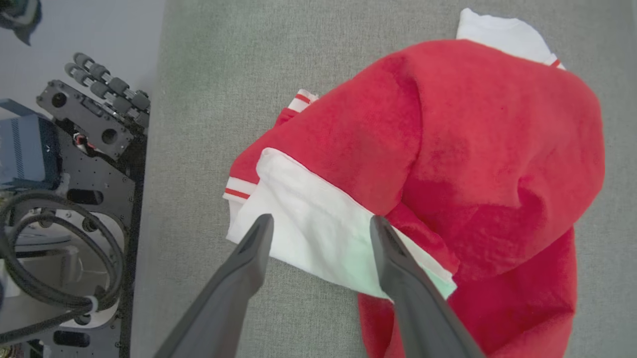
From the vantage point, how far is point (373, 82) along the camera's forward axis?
124 millimetres

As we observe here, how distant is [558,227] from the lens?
0.127 m

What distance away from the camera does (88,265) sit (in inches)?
12.68

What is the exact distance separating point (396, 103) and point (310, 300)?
0.454 feet

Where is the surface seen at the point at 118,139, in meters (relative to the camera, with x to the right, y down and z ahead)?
(-0.289, -0.057, 0.356)

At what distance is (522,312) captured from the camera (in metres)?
0.148

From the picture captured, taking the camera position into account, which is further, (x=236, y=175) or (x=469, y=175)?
(x=236, y=175)

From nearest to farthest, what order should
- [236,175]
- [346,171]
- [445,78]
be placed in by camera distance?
[445,78] < [346,171] < [236,175]

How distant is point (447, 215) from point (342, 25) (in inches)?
6.38

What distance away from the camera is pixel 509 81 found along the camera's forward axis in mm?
111

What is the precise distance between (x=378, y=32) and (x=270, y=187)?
0.493 ft

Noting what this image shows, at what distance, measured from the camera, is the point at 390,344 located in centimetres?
15.3

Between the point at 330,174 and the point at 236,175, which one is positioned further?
the point at 236,175

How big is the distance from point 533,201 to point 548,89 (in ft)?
0.187

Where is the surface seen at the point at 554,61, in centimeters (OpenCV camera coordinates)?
(16.4, -8.0, 16.1)

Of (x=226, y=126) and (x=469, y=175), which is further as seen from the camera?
(x=226, y=126)

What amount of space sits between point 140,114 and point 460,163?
42.1cm

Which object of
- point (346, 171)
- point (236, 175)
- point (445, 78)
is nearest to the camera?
point (445, 78)

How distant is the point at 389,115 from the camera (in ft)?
0.391

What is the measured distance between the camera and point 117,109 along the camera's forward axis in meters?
0.346

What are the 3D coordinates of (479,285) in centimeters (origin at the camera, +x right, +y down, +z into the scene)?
(11.1, 7.3, 16.3)

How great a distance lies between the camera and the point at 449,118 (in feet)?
0.364

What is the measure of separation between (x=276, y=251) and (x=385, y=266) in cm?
9.1
